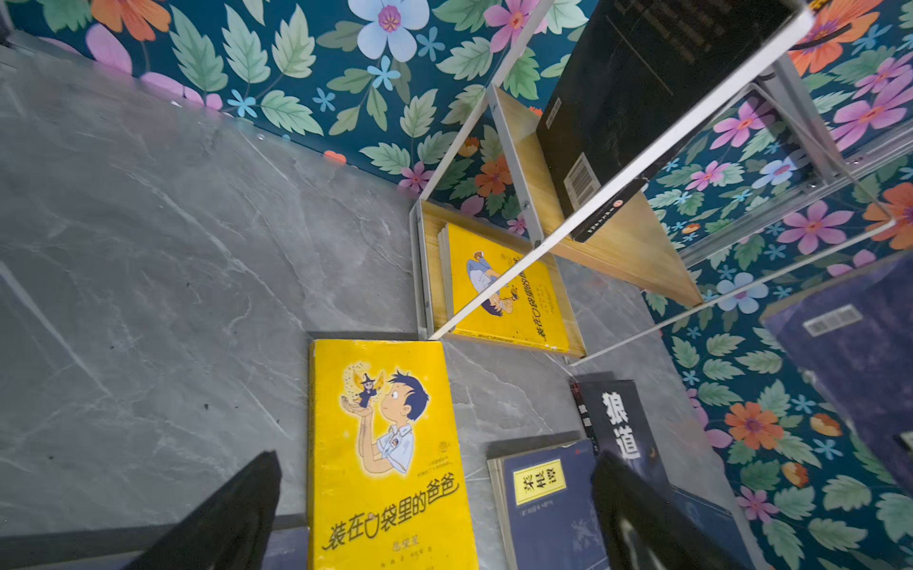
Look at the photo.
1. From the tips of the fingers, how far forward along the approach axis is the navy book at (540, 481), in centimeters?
~17.6 centimeters.
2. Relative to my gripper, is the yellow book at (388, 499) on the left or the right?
Left.
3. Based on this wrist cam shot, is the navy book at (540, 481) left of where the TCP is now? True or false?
False.
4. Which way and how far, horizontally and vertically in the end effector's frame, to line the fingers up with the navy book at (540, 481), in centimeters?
Right by 12.4 centimeters, down by 26.9 centimeters.
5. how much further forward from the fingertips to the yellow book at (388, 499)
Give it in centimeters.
~11.5 centimeters.
